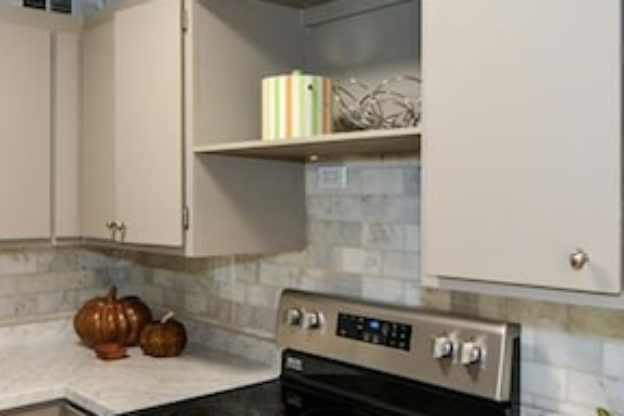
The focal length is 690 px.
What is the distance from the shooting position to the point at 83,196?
2.45 metres

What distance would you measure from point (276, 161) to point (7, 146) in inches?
36.7

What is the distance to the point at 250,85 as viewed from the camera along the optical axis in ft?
6.90

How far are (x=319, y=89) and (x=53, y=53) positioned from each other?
45.8 inches

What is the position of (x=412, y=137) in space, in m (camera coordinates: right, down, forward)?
(0.22, -0.16, 1.52)

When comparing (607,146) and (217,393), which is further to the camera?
(217,393)

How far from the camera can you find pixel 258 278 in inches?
94.6

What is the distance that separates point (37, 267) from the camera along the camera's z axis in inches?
105

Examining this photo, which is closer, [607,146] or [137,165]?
[607,146]

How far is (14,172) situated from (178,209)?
692 mm

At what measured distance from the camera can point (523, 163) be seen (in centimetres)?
126

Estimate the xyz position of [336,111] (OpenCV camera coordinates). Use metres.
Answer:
(0.07, -0.29, 2.00)

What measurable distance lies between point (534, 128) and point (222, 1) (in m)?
1.14

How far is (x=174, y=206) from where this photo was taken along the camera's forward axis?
6.75ft

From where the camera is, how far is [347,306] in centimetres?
199

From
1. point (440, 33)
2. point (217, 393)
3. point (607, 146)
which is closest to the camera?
point (607, 146)

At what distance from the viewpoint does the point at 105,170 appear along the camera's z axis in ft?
7.69

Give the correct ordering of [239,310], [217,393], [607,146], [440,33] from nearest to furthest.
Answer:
[607,146] → [440,33] → [217,393] → [239,310]

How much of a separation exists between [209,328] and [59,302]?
2.09ft

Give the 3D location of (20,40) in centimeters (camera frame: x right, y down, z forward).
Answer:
(-102, -59, 231)

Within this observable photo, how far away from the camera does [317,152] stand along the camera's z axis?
6.34 ft

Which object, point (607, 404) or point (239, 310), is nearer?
point (607, 404)

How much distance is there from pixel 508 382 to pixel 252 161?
985mm
